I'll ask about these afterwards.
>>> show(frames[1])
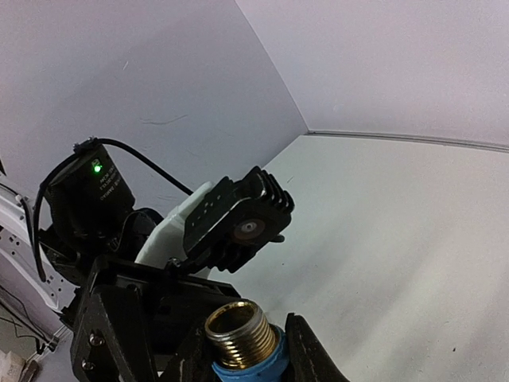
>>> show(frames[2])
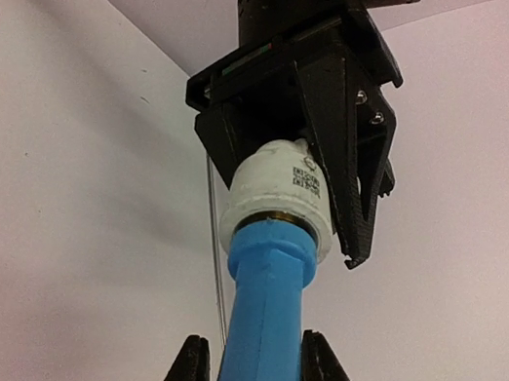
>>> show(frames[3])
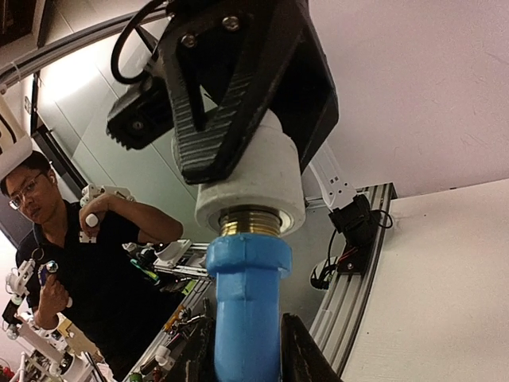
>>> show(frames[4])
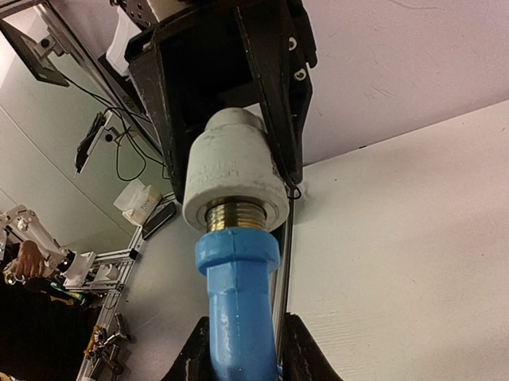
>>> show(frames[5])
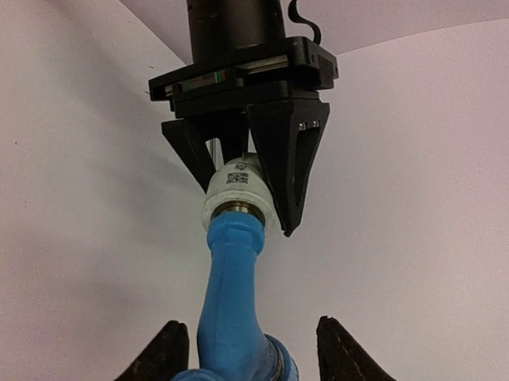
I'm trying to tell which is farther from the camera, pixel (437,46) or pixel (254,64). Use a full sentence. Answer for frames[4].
Between pixel (437,46) and pixel (254,64), the greater distance from the camera belongs to pixel (437,46).

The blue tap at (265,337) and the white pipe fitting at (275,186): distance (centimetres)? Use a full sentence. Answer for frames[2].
The distance from the blue tap at (265,337) to the white pipe fitting at (275,186) is 4.7 cm.

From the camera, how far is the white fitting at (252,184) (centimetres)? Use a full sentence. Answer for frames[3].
As far as I can tell, the white fitting at (252,184) is 8.5 cm from the camera.

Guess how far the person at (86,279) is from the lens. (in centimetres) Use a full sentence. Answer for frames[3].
The range from the camera to the person at (86,279) is 73.5 cm.

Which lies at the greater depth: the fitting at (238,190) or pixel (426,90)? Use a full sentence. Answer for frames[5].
Checking the fitting at (238,190) against pixel (426,90), the farther from the camera turns out to be pixel (426,90).

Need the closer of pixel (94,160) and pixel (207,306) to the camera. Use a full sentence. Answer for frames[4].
Comparing pixel (94,160) with pixel (207,306), the nearer to the camera is pixel (207,306).

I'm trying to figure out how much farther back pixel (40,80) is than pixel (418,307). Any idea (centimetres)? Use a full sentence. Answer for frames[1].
The depth of pixel (40,80) minus the depth of pixel (418,307) comes out to 22.5 cm.

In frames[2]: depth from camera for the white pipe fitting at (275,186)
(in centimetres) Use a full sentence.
The depth of the white pipe fitting at (275,186) is 10.2 cm.

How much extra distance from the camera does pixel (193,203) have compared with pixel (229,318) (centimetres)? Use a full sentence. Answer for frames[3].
The depth of pixel (193,203) minus the depth of pixel (229,318) comes out to 194.7 cm.

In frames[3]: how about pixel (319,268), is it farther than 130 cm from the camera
No

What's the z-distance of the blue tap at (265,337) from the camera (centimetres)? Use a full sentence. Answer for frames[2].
The blue tap at (265,337) has a depth from the camera of 7.1 cm.

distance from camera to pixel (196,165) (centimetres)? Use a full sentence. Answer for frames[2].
Measured from the camera, pixel (196,165) is 63.7 cm away.

